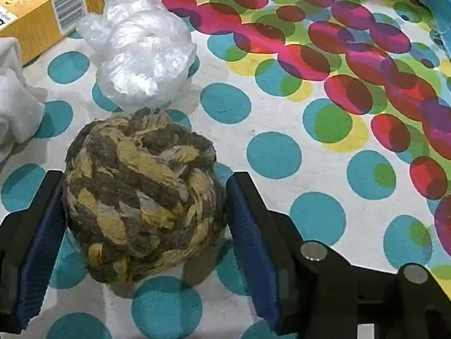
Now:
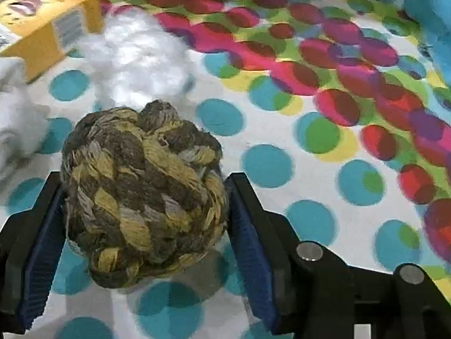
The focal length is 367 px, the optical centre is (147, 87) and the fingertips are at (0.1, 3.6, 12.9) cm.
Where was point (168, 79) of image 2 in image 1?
[171, 62]
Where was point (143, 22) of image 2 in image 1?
[146, 2]
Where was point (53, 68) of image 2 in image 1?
[52, 49]
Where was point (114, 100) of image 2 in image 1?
[114, 84]
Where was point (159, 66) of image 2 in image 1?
[162, 47]
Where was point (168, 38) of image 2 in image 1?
[172, 18]
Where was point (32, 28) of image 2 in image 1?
[30, 8]
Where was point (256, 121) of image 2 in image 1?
[263, 106]
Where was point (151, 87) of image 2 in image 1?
[153, 69]
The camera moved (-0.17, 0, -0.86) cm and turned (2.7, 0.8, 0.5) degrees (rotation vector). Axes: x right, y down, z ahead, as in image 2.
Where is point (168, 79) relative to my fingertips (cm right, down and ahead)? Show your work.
Same point in image 1: (171, 62)
Lens distortion: small
Without the rotation = (171, 62) rotated by (-2.7, -0.8, -0.5) degrees = (166, 79)
Parallax in x = 166 - 168 = -2 px, too small to triangulate
Depth ≈ 15.6 cm
Right of the camera = (x - centre x) · depth / focal length = (168 - 147) · 15.6 / 367 = 0.9 cm
Down from the camera = (y - centre y) · depth / focal length = (79 - 87) · 15.6 / 367 = -0.3 cm
From the fingertips = (right, down, depth) - fingertips = (0.9, -0.3, 15.6) - (0.1, 3.6, 12.9) = (0.8, -3.9, 2.7) cm
Between the fingers? no
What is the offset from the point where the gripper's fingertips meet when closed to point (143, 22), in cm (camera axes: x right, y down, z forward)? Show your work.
Same point in image 1: (146, 2)
Lens distortion: small
Without the rotation = (146, 2) rotated by (-2.7, -0.8, -0.5) degrees = (140, 20)
Parallax in x = 140 - 143 = -3 px, too small to triangulate
Depth ≈ 18.3 cm
Right of the camera = (x - centre x) · depth / focal length = (143 - 147) · 18.3 / 367 = -0.2 cm
Down from the camera = (y - centre y) · depth / focal length = (22 - 87) · 18.3 / 367 = -3.2 cm
From the fingertips = (right, down, depth) - fingertips = (-0.2, -3.2, 18.3) - (0.1, 3.6, 12.9) = (-0.3, -6.8, 5.4) cm
Between the fingers? no
